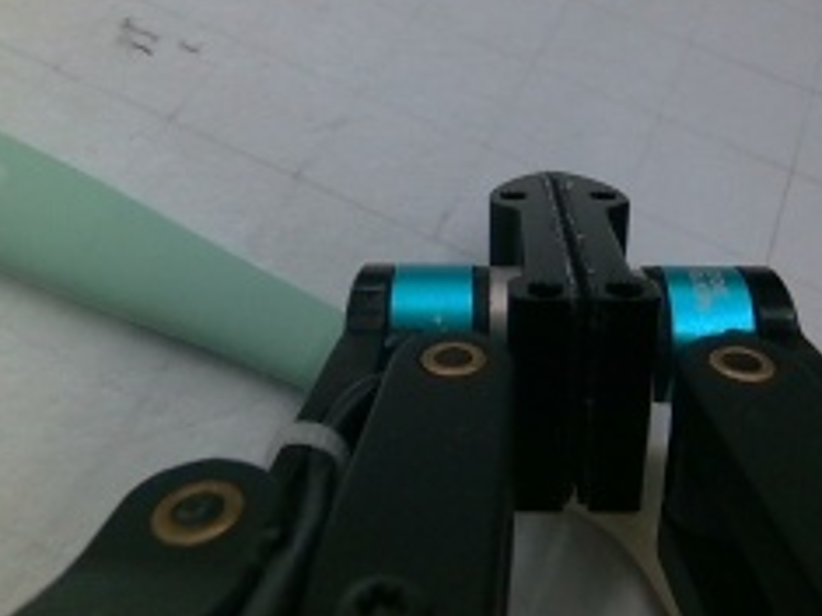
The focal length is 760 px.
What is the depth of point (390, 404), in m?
0.062
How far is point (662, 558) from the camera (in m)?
0.075
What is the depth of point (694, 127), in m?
0.133
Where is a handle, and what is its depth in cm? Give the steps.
Position in the image: (36, 218)
Edge pixels: (9, 275), (60, 163)
Size in pixels = √((60 − 9)² + (275 − 163)²) = 123 px
Actual size ≈ 1.7 cm
Distance = focal length × actual size / size in pixels = 760 × 1.7 / 123 = 10.5 cm
